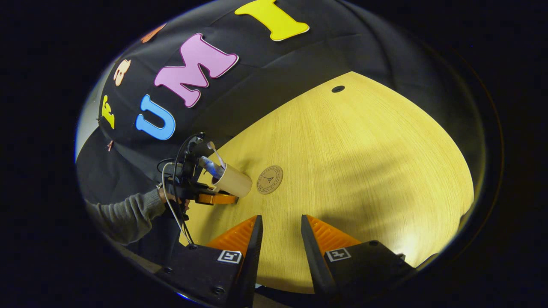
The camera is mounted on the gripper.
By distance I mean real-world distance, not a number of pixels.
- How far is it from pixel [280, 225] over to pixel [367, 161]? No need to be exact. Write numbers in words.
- Twenty-one centimetres
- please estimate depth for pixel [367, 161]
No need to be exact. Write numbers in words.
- Twenty centimetres
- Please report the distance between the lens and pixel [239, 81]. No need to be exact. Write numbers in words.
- Forty-nine centimetres
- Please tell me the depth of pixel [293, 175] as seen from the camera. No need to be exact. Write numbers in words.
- Thirty-one centimetres
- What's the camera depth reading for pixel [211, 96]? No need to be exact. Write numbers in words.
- Fifty-three centimetres
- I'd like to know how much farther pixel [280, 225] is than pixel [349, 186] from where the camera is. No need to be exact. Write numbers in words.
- Four centimetres
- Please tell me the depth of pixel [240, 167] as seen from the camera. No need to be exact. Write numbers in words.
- Fifty-one centimetres
